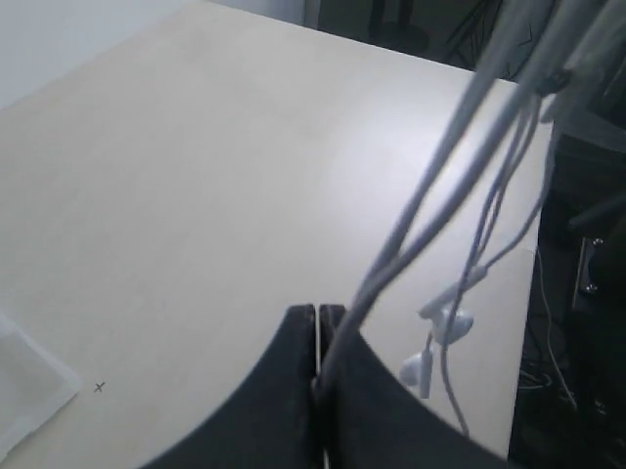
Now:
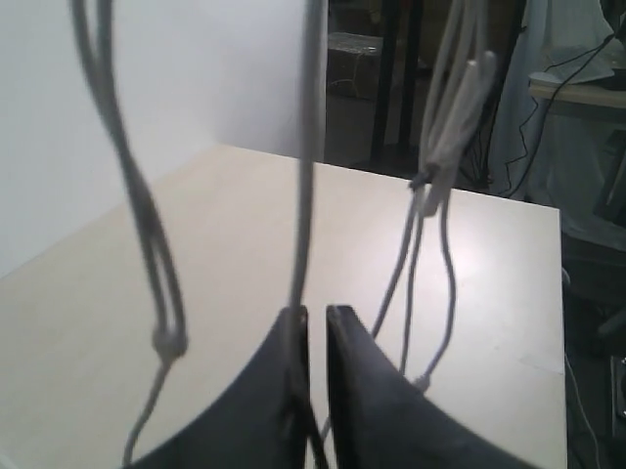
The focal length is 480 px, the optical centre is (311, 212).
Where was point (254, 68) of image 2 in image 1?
out of view
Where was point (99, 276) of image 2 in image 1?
[77, 130]
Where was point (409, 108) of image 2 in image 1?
out of view
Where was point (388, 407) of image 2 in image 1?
on the gripper
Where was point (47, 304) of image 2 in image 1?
[23, 155]
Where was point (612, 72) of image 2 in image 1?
out of view
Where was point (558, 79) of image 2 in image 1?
out of view
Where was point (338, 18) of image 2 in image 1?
out of view
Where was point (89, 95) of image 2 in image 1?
out of view
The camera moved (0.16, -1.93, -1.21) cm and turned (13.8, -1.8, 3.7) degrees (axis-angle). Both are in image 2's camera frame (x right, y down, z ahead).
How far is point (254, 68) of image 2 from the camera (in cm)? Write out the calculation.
In image 1: out of view, so can't triangulate
Depth by eye: about 116.4 cm
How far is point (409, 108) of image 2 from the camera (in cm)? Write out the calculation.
In image 1: out of view, so can't triangulate
Depth by eye: about 273.8 cm
